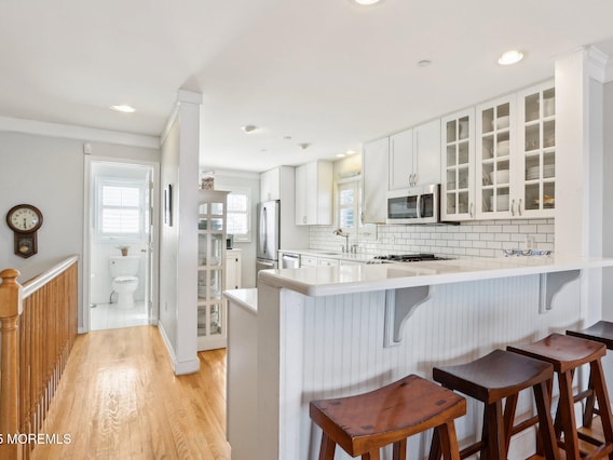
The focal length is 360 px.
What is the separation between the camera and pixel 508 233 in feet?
10.3

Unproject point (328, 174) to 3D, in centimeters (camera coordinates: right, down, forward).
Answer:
(35, -88, 565)

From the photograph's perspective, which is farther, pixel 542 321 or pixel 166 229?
pixel 166 229

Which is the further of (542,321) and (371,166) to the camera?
(371,166)

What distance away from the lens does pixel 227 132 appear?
4.10 metres

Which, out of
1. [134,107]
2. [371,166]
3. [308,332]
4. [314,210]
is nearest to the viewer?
[308,332]

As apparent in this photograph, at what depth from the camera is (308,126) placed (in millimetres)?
3826

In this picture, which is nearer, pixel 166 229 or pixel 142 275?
pixel 166 229

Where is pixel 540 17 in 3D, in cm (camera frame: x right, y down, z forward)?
(121, -110, 185)

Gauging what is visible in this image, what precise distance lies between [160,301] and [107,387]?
5.82 ft

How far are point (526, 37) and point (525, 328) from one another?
1.64 m

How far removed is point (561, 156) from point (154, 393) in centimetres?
320

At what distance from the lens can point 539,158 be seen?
2612 mm

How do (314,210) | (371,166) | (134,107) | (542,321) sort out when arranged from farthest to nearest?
(314,210)
(371,166)
(134,107)
(542,321)

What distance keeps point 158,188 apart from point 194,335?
2.20 m

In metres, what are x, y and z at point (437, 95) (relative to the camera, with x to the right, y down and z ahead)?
(1.07, -1.09, 2.90)

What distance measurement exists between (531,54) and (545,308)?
61.0 inches

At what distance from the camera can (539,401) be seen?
140cm

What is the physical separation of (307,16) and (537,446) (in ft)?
8.59

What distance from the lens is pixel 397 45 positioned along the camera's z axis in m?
2.14

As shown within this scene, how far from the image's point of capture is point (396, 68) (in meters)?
2.43

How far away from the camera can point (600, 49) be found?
215 centimetres

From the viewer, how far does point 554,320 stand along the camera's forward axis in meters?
2.08
